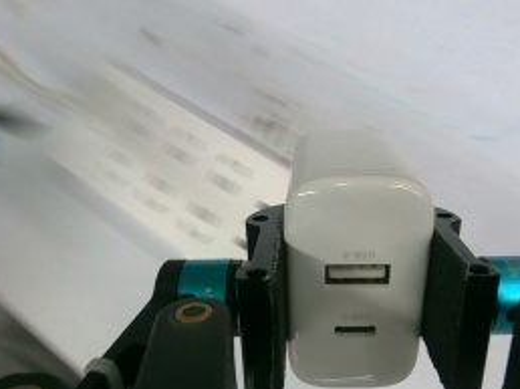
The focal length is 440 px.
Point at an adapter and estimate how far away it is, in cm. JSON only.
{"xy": [357, 226], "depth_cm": 9.4}
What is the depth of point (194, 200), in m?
0.30
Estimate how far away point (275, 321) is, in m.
0.09
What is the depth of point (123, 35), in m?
0.38
